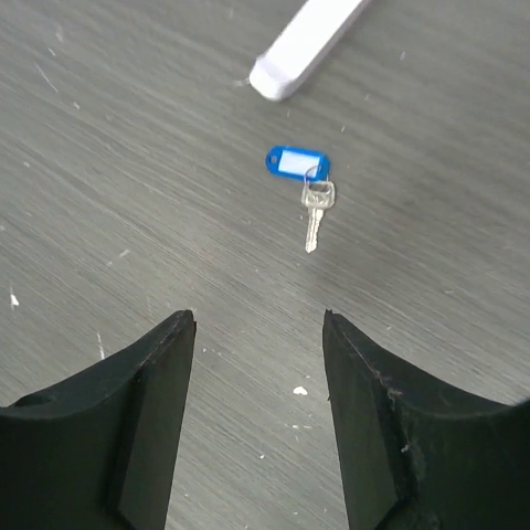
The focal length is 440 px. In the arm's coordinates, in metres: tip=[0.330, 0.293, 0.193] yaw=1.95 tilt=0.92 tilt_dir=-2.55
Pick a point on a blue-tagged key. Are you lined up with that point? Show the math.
Blue-tagged key: pixel (289, 162)
Spot straight below the gripper: (327, 298)
Offset right in the image ≈ -0.026 m
Offset up in the image ≈ 0.101 m
Image right, in the arm's axes = (cos(yaw), sin(yaw)) = (cos(1.95), sin(1.95)) = (-0.370, 0.929)
Image up, in the arm's axes = (-sin(yaw), cos(yaw)) = (-0.929, -0.370)
Move = offset right × image right + offset up × image up = -0.026 × (-0.370, 0.929) + 0.101 × (-0.929, -0.370) = (-0.084, -0.062) m
New position = tip + move = (0.330, 0.293) + (-0.084, -0.062) = (0.246, 0.231) m
Distance to move = √((-0.084)² + (-0.062)²) = 0.104 m
Lined up (within 0.02 m)? 0.104 ≥ 0.02, so no
